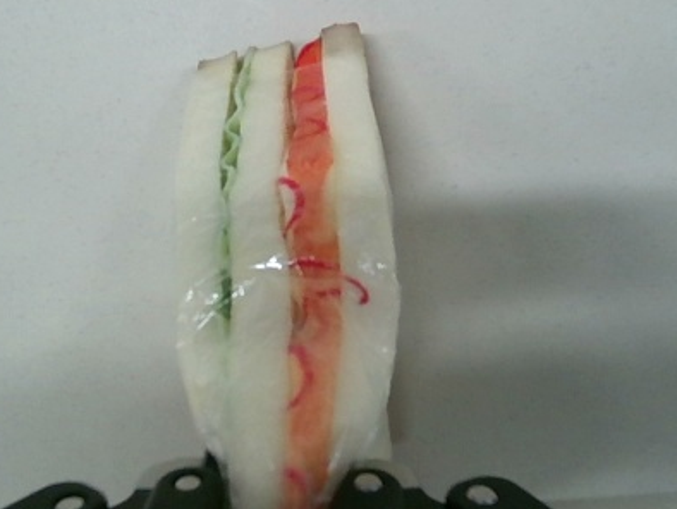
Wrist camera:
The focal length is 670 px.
**Question:** How far apart are point (646, 355) and the sandwich at (282, 294) in real space, point to point, in millimeters? Roughly is fine. Don't use digits.
**Answer:** one hundred thirty-eight millimetres

**Question:** In this picture, how far from the camera is the sandwich at (282, 294), in millimeters? Roughly is fine. Don't use digits.
**Answer:** one hundred thirty-seven millimetres

**Question:** Please tell me whether point (646, 355) or point (304, 167) is farther from the camera.
**Answer:** point (646, 355)

**Question:** Ranking point (430, 262) and point (306, 300) by distance from the camera, which comes out farther?
**Answer:** point (430, 262)

**Question:** camera to point (439, 368) distance pls
I need it in millimeters. Roughly is fine. Don't use digits.
**Answer:** two hundred twenty millimetres

**Question:** Point (54, 169) or point (327, 327): which one is nearer the camera?
**Answer:** point (327, 327)

**Question:** Distance, point (327, 327) to point (430, 262), in millimeters? Roughly is fine. Don't use digits.
**Answer:** eighty-five millimetres

